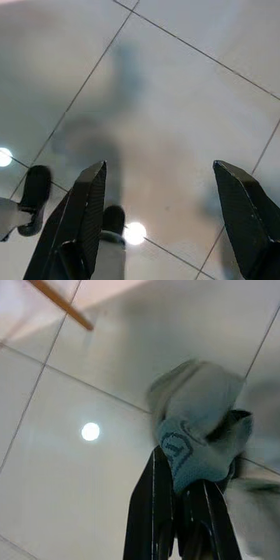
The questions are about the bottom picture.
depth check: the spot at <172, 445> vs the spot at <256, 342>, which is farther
The spot at <256, 342>.
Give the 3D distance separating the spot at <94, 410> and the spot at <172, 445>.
67.6 cm.
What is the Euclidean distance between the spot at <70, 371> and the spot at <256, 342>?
55.2 cm.
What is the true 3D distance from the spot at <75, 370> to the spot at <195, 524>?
75.0 cm.
